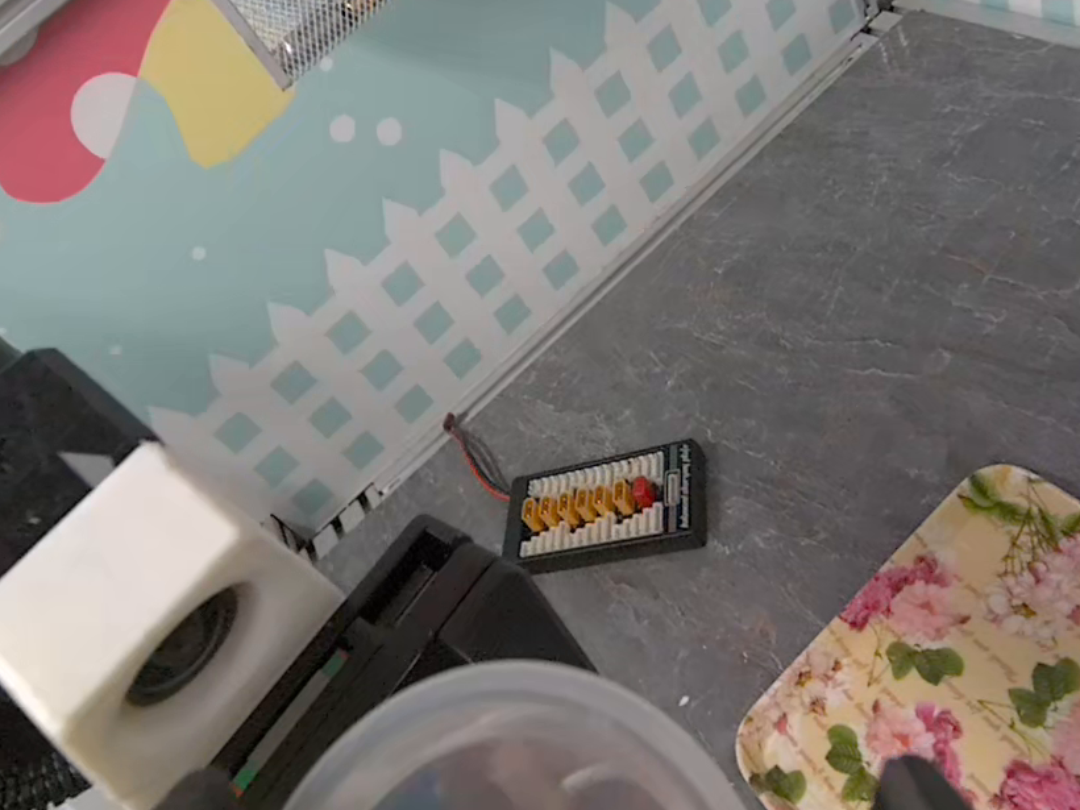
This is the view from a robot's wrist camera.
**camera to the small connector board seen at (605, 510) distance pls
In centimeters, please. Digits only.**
59.2

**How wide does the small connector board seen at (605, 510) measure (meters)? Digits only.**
0.068

